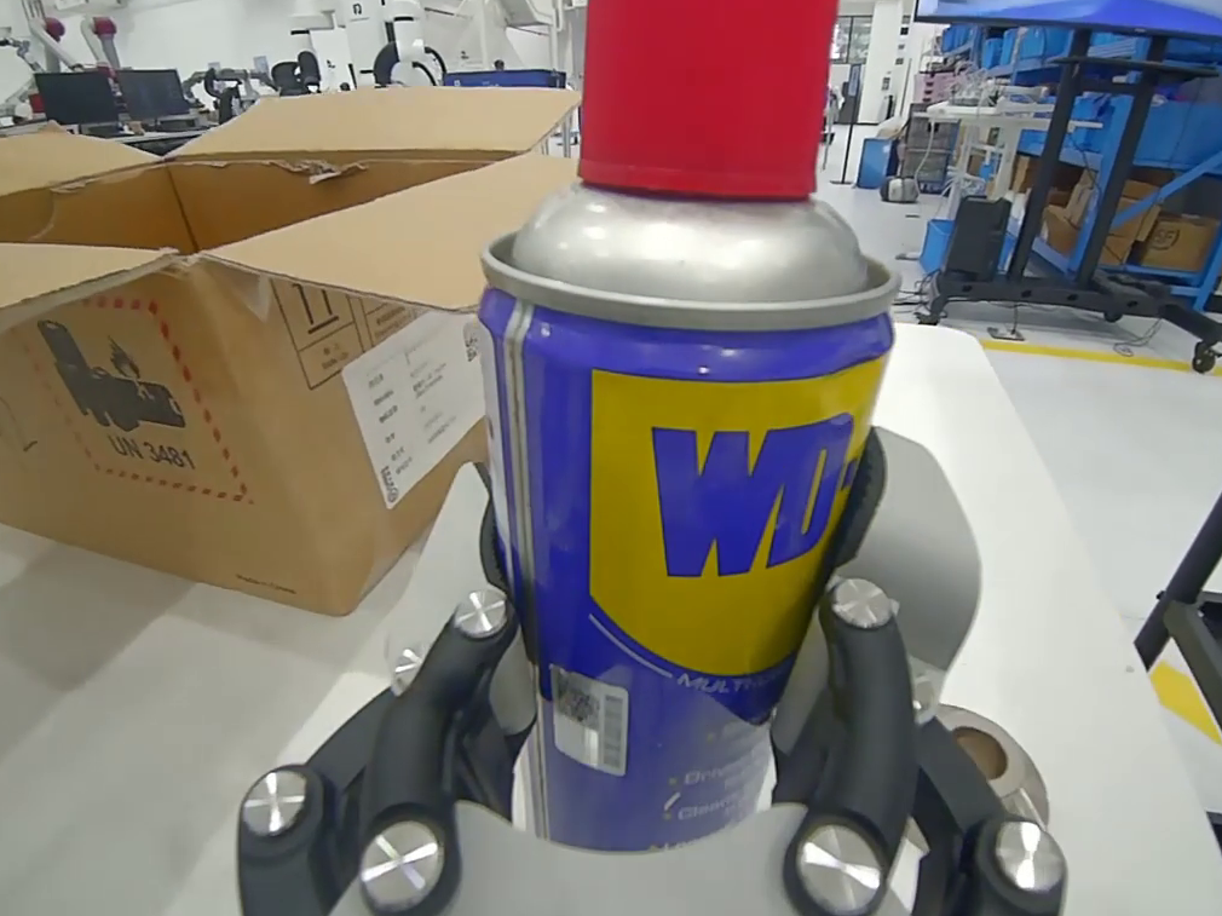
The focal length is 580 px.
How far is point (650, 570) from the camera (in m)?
0.080
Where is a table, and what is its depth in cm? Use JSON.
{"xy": [75, 722], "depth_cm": 22.0}
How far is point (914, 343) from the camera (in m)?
0.504
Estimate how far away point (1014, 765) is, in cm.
17.9
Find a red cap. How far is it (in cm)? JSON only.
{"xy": [704, 58], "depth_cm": 6.5}
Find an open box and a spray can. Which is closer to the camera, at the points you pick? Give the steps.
Open box: pixel (136, 387), depth ≈ 21.0 cm
Spray can: pixel (679, 362), depth ≈ 6.7 cm
Depths: 6.7 < 21.0
Closer: spray can
